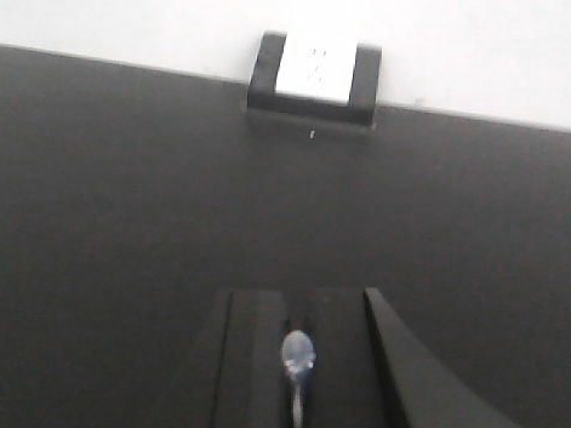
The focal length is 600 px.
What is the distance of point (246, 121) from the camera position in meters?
0.657

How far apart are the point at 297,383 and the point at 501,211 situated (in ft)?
1.614

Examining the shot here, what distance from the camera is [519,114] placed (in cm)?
73.2

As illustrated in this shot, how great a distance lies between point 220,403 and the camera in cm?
8.6

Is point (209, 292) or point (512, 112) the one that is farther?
point (512, 112)

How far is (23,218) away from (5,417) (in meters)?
0.186

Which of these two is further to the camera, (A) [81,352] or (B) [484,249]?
(B) [484,249]

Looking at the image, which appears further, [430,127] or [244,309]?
[430,127]

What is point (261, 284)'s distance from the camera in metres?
0.422

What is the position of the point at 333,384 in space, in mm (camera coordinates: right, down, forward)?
(7, 25, 91)

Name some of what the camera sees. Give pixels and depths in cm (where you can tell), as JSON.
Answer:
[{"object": "glass", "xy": [297, 369]}, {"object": "white wall socket", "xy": [315, 70], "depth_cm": 68.7}]

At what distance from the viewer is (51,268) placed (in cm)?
41.3

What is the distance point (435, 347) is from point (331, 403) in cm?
31.6

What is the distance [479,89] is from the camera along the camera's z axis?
723 mm

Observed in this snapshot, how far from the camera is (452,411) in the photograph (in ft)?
0.264

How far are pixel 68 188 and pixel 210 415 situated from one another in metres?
0.455

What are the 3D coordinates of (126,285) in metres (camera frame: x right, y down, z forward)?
(-0.105, 0.047, 0.405)

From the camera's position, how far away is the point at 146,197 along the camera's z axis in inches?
19.81
